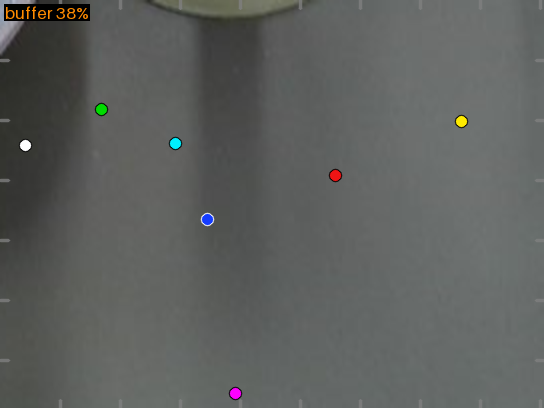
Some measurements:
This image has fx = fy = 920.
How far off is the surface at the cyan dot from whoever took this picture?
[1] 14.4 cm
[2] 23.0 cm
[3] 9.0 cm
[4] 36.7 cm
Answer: [4]
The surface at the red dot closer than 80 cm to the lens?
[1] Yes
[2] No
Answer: [1]
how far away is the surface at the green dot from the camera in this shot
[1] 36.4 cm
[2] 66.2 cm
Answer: [1]
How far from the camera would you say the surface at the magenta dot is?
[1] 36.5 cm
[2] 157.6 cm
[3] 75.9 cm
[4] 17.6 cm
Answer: [1]
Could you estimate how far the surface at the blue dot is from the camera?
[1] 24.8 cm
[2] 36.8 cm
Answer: [2]
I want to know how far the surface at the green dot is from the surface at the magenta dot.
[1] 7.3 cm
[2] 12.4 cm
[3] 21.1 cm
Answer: [2]
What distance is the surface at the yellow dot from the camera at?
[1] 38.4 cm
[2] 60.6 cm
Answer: [1]
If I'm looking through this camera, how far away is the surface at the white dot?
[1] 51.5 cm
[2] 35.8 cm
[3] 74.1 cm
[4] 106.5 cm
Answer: [2]
